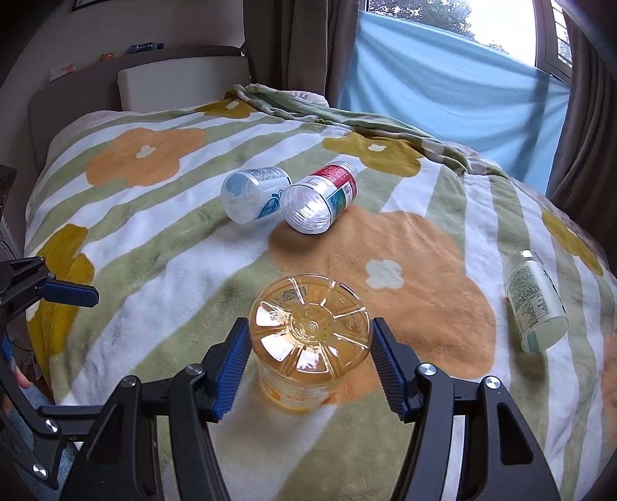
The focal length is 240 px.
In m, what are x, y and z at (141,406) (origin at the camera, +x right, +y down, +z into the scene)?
(-0.057, 0.049, 0.054)

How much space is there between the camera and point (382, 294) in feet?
0.703

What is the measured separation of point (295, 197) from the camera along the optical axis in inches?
10.06

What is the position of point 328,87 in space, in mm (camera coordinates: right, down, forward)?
(88, -790, 846)

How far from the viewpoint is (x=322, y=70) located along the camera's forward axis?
75.7cm

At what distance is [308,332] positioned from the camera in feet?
0.325

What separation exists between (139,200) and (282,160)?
10.68 inches

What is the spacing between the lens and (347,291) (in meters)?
0.119

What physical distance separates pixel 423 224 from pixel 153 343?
352 mm

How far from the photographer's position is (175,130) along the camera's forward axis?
461 mm

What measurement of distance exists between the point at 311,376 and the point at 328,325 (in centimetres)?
2.5

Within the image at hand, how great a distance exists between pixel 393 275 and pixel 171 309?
215 mm

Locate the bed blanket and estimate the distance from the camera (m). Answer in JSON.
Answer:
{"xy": [154, 246], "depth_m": 0.236}

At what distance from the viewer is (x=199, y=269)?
8.34 inches

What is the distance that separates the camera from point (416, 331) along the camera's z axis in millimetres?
180

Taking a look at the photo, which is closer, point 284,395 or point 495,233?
point 284,395

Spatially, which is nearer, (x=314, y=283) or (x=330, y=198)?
(x=314, y=283)
